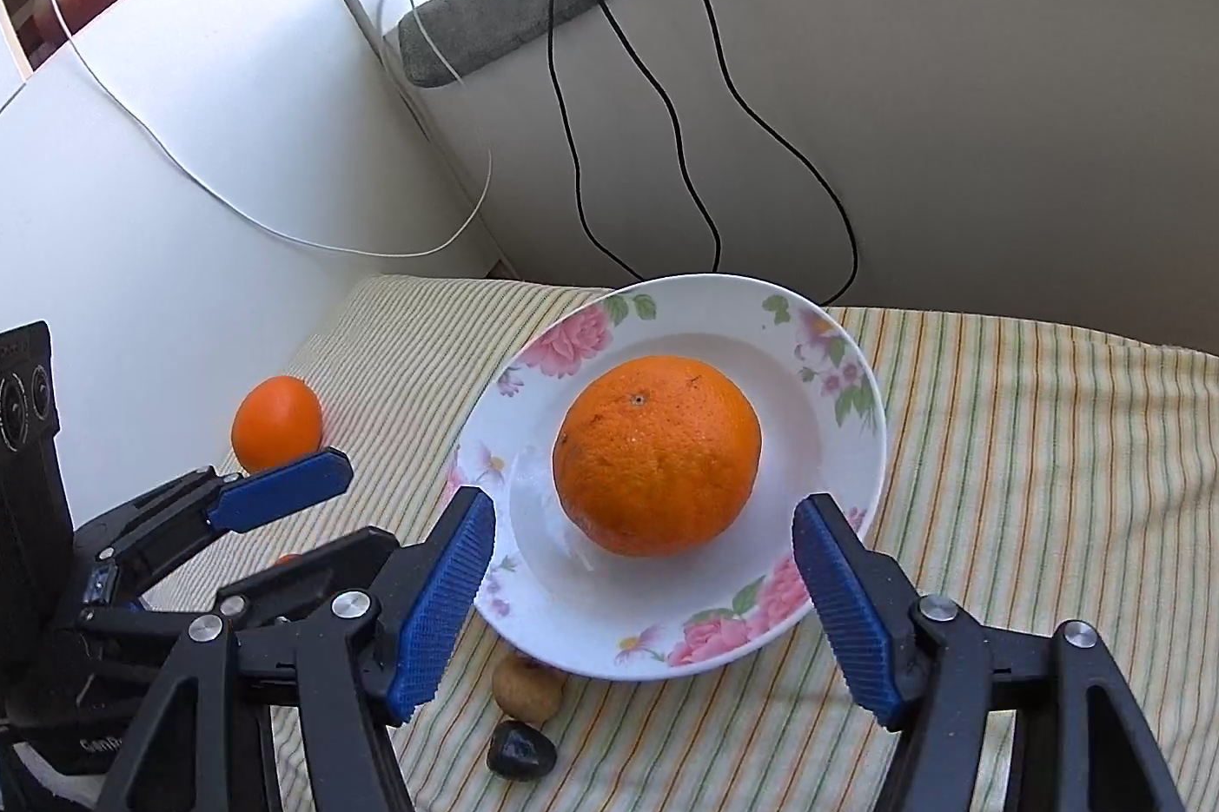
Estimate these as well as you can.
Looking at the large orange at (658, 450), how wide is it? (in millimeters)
About 68 mm.
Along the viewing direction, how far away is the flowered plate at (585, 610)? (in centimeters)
About 17.7 cm.
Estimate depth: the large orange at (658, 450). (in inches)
About 6.2 in.
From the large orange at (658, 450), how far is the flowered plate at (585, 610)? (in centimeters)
About 7.0 cm.
